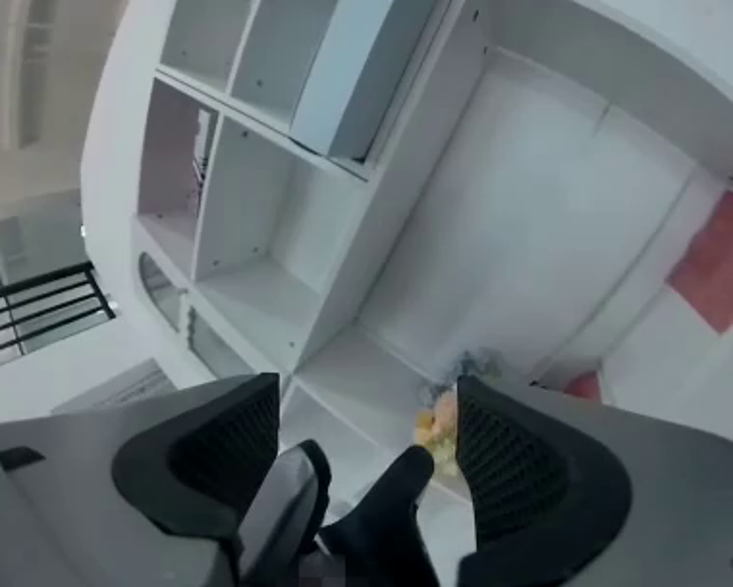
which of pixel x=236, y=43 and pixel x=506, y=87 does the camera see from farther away pixel x=236, y=43
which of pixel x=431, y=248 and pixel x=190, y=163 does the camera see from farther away pixel x=190, y=163
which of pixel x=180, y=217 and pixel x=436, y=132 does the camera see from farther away pixel x=180, y=217
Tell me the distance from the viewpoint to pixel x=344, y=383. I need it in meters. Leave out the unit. 0.637
